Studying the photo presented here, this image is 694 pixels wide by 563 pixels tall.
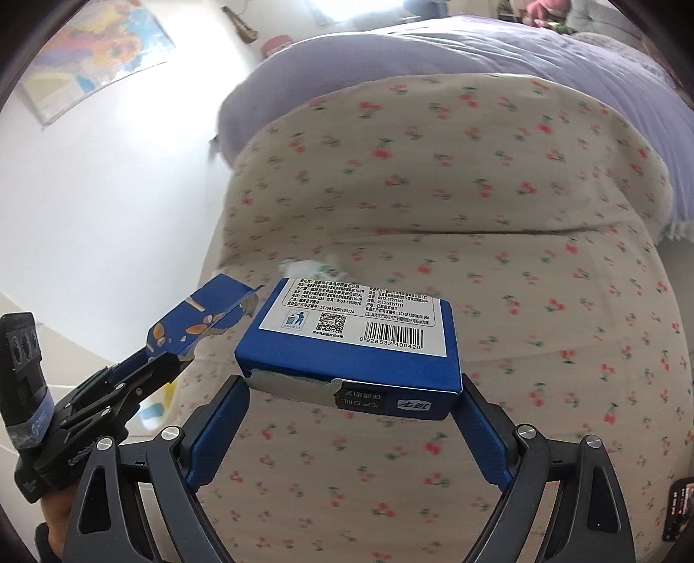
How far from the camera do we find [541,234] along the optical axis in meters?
0.202

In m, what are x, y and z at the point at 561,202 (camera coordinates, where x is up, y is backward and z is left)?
(0.095, -0.175, -0.196)

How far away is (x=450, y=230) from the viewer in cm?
23.5

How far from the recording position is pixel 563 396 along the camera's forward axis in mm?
145

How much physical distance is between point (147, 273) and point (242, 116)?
0.655 meters

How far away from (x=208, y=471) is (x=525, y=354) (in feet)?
0.701

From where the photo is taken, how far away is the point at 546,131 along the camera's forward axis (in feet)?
0.473

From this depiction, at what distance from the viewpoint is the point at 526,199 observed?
0.601 ft

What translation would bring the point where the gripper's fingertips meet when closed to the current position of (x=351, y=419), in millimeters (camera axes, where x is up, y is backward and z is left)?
(-57, -75, -1)

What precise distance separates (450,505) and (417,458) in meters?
0.048

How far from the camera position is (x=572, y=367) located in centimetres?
15.1

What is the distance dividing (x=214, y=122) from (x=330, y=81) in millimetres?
1351

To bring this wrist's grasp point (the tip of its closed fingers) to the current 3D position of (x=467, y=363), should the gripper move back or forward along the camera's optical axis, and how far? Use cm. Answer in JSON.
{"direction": "forward", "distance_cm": 6.1}

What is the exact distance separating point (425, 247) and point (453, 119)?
0.414ft

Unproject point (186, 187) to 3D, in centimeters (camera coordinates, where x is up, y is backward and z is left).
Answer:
(46.1, -83.8, 63.9)

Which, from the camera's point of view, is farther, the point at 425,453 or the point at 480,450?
the point at 425,453

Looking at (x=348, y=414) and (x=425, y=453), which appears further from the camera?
(x=348, y=414)

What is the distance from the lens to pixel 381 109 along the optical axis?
16.6 cm

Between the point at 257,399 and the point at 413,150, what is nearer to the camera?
the point at 413,150

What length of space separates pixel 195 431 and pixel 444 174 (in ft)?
0.744

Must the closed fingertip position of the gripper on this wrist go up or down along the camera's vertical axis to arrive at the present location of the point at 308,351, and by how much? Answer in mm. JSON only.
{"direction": "up", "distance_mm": 18}

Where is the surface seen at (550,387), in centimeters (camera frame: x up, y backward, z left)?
(-6.3, -15.3, -15.3)

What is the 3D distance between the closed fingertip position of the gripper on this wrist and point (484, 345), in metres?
0.123

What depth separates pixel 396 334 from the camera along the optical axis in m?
0.109

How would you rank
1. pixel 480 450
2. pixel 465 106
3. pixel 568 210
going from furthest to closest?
pixel 568 210, pixel 465 106, pixel 480 450

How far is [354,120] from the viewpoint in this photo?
176 mm

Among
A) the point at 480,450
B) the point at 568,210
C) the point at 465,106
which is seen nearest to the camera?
the point at 480,450
